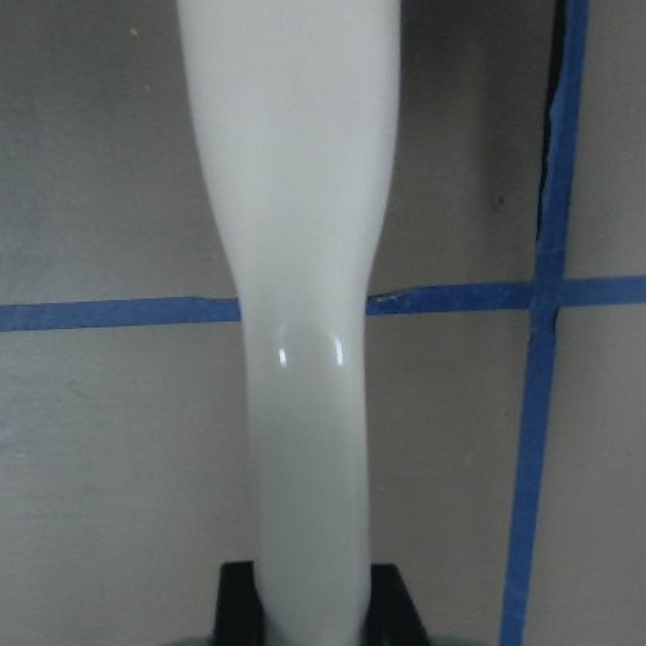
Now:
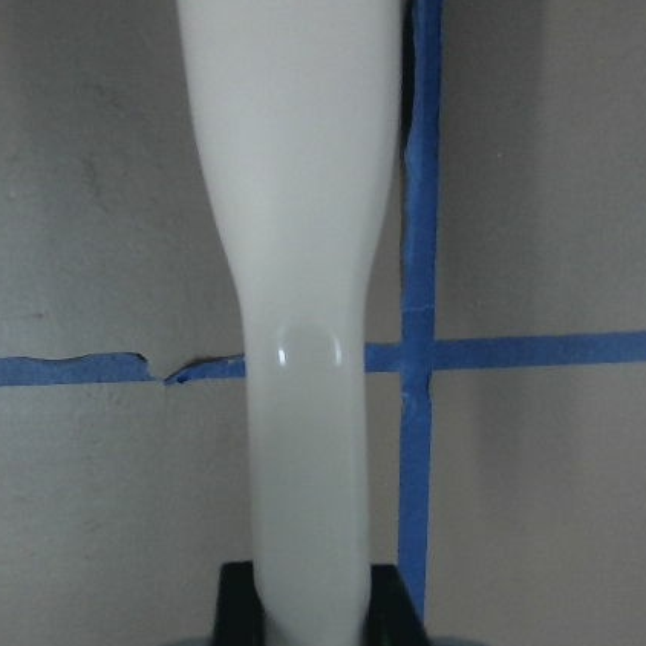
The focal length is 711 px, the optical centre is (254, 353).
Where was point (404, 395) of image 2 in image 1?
[533, 331]
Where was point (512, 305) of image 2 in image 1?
[634, 247]
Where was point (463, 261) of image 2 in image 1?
[593, 207]
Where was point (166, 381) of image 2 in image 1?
hidden
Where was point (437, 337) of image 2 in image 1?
[565, 277]
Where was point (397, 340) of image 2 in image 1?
[530, 279]
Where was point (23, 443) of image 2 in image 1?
[184, 377]
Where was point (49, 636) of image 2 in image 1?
[190, 561]
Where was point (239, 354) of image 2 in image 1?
[387, 293]
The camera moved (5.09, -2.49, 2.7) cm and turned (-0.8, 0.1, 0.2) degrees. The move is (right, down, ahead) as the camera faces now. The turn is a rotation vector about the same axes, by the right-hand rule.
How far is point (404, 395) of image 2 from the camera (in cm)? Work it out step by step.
Match in image 1: (533, 331)
Lens distortion: small
Corrected for the turn = (533, 331) rotated by (0.8, -0.1, -0.2) degrees = (532, 320)
Parallax in x = 532 - 404 = 128 px
Pixels from centre = 532 - 254 = 278 px
Depth = (focal length * move right - pixels from centre * move ahead) / parallax = (711 * 5.09 - 278 * 2.7) / 128 = (3618.99 - 750.6) / 128 = 2868.39 / 128 = 22.4 cm
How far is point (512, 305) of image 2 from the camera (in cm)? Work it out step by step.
Match in image 1: (634, 247)
Lens distortion: small
Corrected for the turn = (634, 247) rotated by (0.8, -0.1, -0.2) degrees = (633, 236)
Parallax in x = 633 - 512 = 121 px
Pixels from centre = 633 - 254 = 379 px
Depth = (focal length * move right - pixels from centre * move ahead) / parallax = (711 * 5.09 - 379 * 2.7) / 121 = (3618.99 - 1023.3) / 121 = 2595.69 / 121 = 21.5 cm
